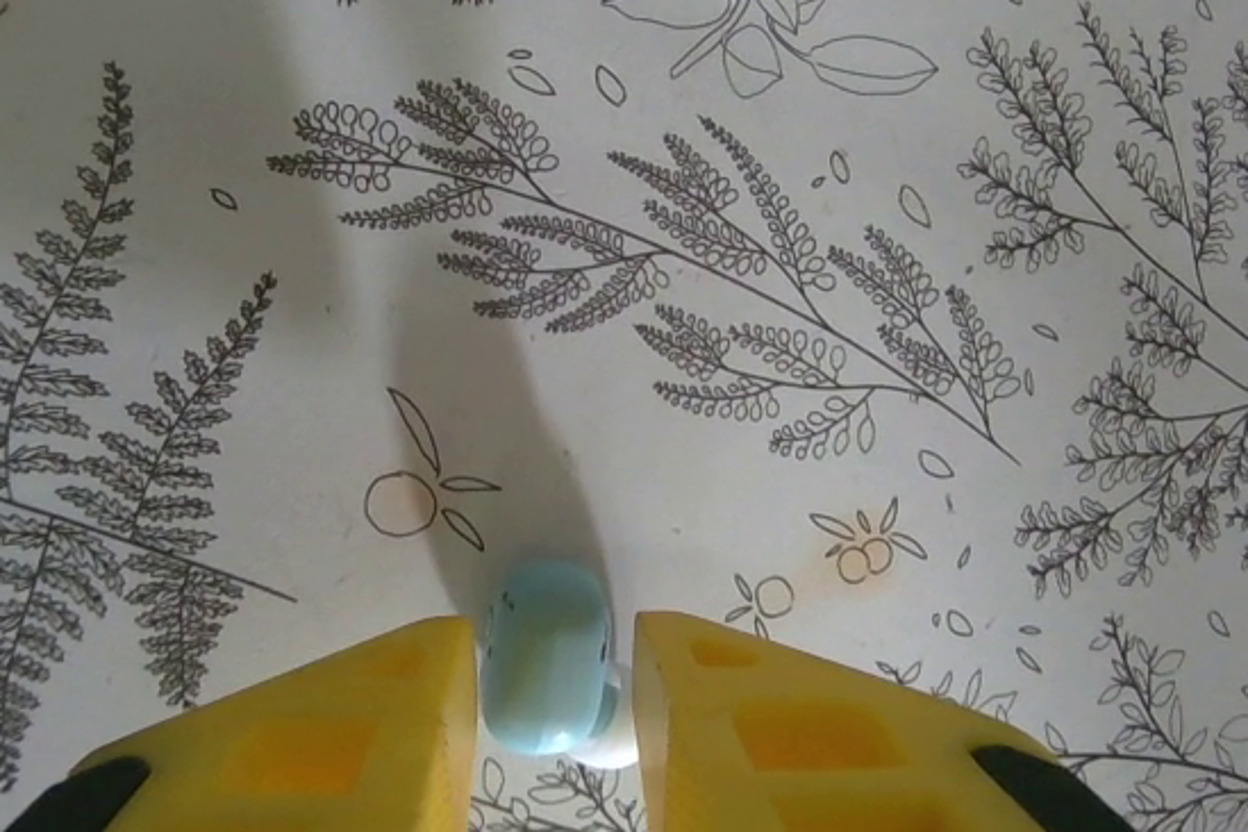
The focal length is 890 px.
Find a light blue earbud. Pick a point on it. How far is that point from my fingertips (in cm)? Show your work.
Where the fingertips would meet: pixel (556, 660), depth ≈ 9.3 cm
Light blue earbud: pixel (551, 683), depth ≈ 10.2 cm
Forward = object depth − fingertip depth = 10.2 − 9.3 = 0.9 cm
Right of the fingertips ≈ -0.1 cm
Down from the fingertips ≈ 0.6 cm
Total distance = √(forward² + right² + down²) = √(0.9² + (-0.1)² + 0.6²) = 1.1 cm
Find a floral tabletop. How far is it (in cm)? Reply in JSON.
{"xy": [492, 121], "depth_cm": 10.9}
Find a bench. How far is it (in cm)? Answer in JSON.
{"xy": [835, 346], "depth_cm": 12.2}
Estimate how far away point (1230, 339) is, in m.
0.142
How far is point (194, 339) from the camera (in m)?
0.100
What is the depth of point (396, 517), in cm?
10.6
